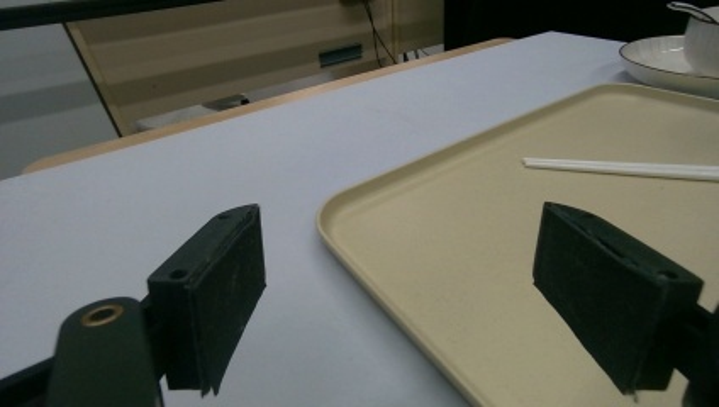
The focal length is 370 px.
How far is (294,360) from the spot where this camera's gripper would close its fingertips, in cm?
9.3

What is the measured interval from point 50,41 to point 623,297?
4.587ft

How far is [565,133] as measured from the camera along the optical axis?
326 mm

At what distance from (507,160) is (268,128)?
9.41 inches

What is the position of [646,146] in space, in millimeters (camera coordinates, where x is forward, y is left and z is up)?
(296, -233, 46)

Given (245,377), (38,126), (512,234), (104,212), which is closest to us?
(245,377)

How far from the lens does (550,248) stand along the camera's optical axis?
0.09 m

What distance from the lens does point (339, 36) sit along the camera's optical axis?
58.37 inches

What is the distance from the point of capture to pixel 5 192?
31.8 cm

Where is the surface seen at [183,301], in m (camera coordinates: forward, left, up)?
(0.064, 0.031, -0.017)

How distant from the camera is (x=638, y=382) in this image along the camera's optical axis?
0.226ft

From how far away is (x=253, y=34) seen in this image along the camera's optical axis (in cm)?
132.2

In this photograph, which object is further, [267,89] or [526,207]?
[267,89]

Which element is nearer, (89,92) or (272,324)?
(272,324)

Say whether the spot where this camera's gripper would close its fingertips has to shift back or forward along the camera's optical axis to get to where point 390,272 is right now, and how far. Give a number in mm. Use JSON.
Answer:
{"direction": "forward", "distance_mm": 94}

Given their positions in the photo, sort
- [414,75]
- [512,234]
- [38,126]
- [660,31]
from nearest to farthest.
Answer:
[512,234] → [414,75] → [660,31] → [38,126]

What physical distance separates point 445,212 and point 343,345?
0.378ft

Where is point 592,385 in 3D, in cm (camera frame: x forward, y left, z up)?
(14.8, -9.4, -7.4)

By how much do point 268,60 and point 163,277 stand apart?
147.1 centimetres

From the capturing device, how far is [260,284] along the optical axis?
97 mm

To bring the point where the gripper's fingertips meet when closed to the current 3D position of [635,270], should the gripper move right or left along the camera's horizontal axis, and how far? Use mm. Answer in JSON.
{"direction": "right", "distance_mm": 42}

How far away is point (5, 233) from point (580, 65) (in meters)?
0.63

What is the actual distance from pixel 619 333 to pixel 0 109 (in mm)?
1445

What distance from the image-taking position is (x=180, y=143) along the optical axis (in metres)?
0.38

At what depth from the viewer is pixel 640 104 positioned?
36.3cm

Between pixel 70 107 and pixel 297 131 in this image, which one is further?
pixel 70 107

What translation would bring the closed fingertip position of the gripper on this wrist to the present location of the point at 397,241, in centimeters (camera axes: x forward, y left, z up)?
(11.3, -1.4, -1.6)
